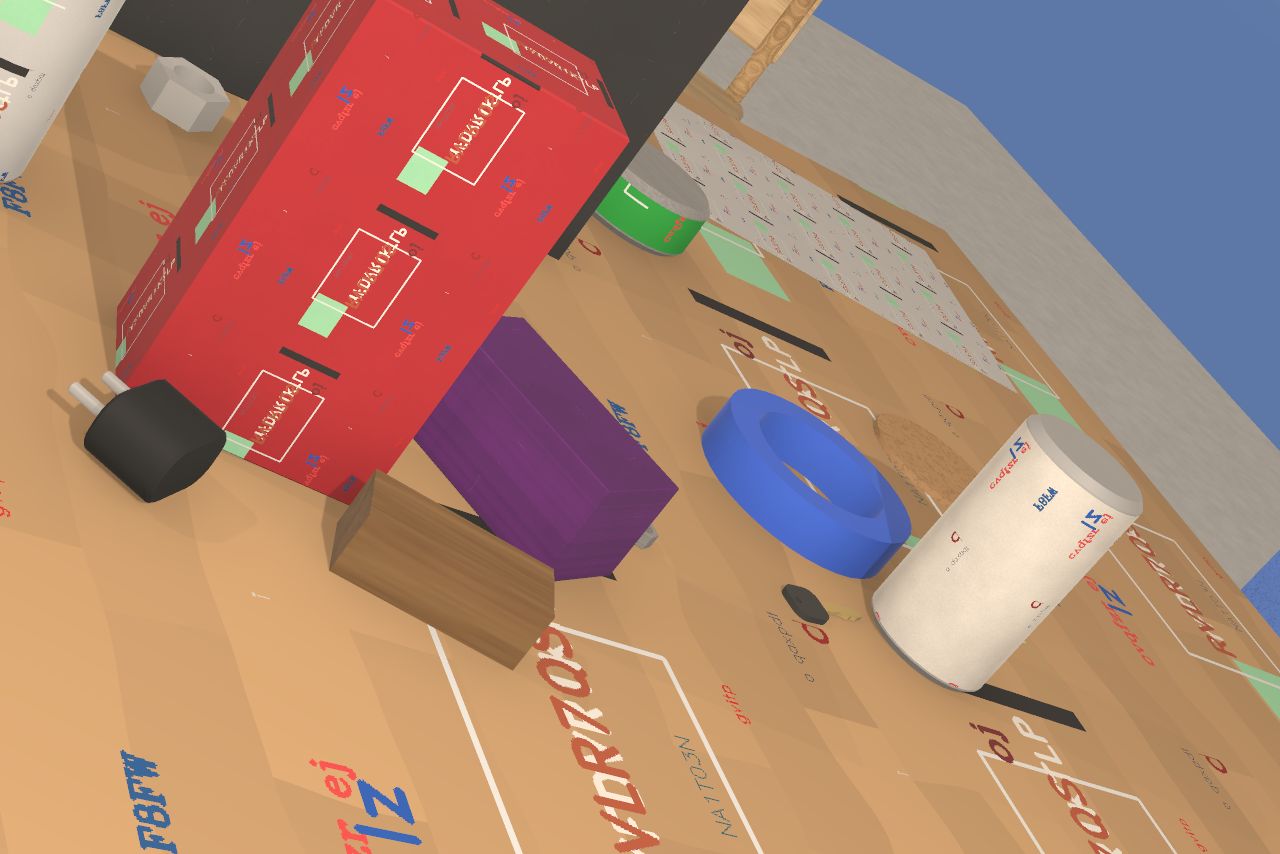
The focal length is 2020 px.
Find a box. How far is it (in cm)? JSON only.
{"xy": [366, 229], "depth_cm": 66.3}
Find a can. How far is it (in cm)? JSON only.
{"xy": [1005, 553], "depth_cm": 89.4}
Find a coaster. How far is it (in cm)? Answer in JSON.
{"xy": [923, 458], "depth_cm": 116.2}
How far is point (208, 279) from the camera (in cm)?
66.2
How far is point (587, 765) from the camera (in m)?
0.685
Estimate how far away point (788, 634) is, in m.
0.868
